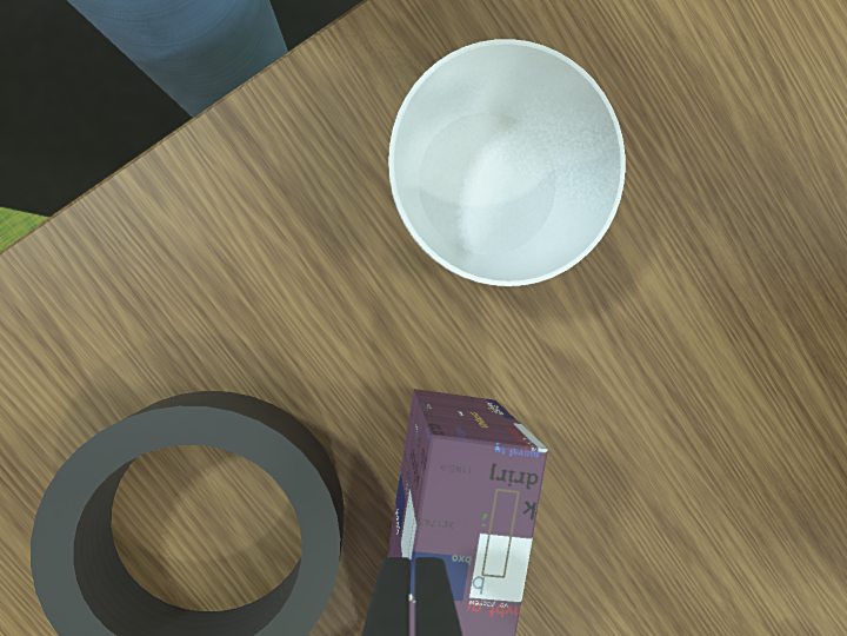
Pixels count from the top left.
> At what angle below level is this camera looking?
83 deg
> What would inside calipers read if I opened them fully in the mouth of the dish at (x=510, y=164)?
0.077 meters
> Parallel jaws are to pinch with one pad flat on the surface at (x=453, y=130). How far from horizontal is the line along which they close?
89 deg
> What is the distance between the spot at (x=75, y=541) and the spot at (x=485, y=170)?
0.198 meters
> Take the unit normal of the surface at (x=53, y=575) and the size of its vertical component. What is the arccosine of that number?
0 deg
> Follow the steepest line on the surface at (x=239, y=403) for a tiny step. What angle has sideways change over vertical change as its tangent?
0 deg
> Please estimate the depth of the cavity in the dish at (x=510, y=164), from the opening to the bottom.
0.031 meters
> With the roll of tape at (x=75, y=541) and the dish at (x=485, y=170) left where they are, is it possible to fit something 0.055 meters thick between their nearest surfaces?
yes
